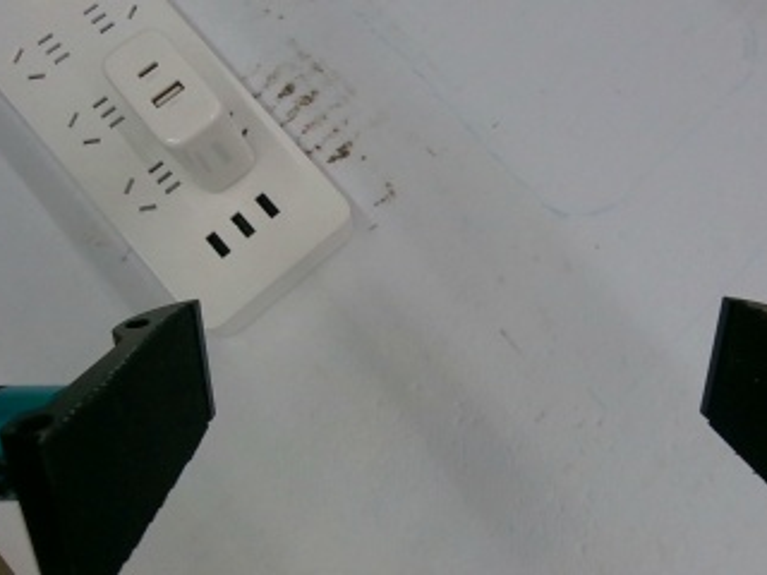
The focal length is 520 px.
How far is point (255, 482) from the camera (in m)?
0.240
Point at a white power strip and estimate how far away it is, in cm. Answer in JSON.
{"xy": [226, 209], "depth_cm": 23.3}
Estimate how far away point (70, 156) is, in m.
0.233
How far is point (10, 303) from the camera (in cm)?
24.7
